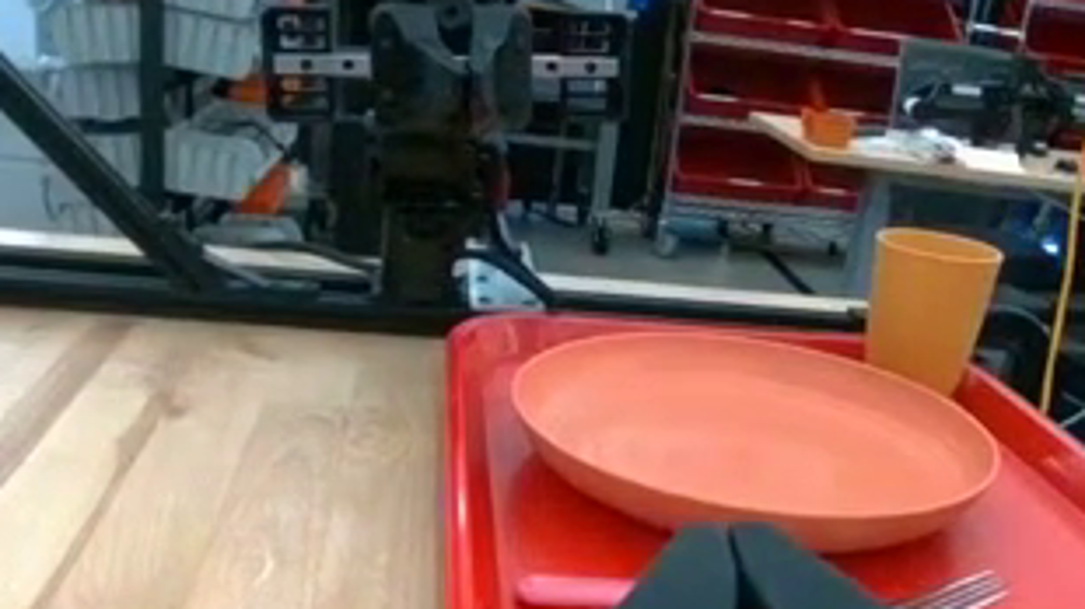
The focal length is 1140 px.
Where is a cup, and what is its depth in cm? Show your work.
Location: (936, 267)
Opposite edges: (872, 290), (982, 324)
Size in the image = sqrt((982 - 872)^2 + (324 - 290)^2) = 115 px
Physical size ≈ 7.0 cm
Distance = focal length * physical size / size in the image = 1140 * 7.0 / 115 = 69.4 cm
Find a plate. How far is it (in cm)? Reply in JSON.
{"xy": [701, 425], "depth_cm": 62.4}
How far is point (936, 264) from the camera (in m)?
0.675
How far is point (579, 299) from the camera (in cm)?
81.6
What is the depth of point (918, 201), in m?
3.320
